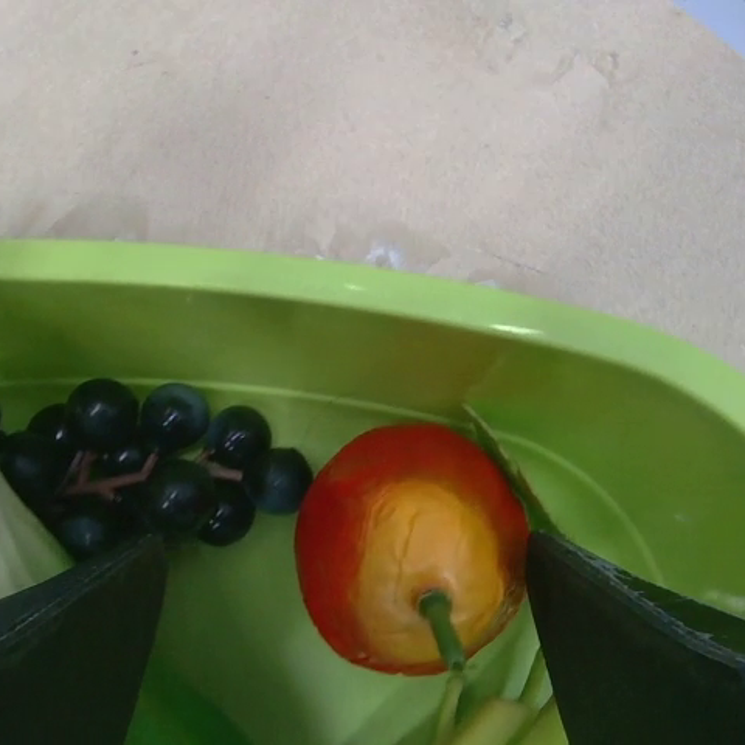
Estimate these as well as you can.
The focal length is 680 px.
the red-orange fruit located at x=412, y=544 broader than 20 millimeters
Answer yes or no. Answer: yes
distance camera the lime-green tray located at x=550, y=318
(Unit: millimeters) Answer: Roughly 120 millimeters.
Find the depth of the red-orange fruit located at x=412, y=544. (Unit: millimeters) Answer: Roughly 122 millimeters from the viewpoint.
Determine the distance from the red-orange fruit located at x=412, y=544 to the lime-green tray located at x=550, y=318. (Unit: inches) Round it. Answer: approx 2 inches
